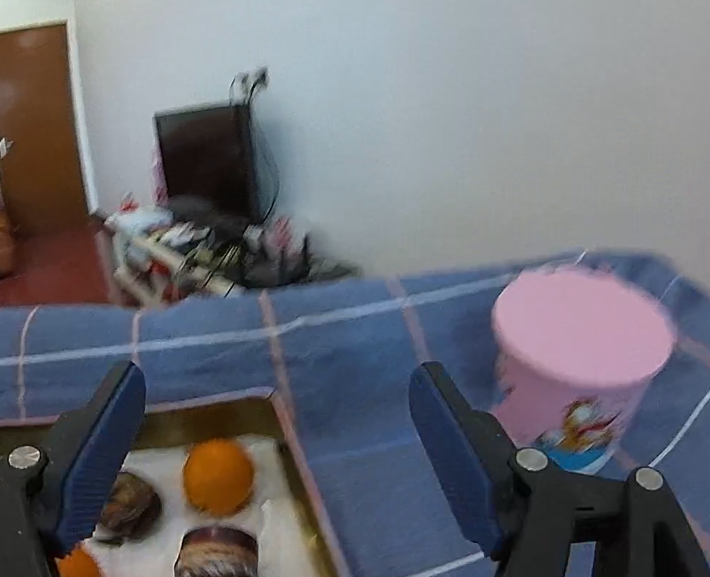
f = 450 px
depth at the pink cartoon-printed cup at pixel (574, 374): 18 cm
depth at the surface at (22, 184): 319 cm
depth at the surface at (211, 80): 170 cm
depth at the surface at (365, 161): 125 cm
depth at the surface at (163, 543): 18 cm
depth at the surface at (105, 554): 16 cm
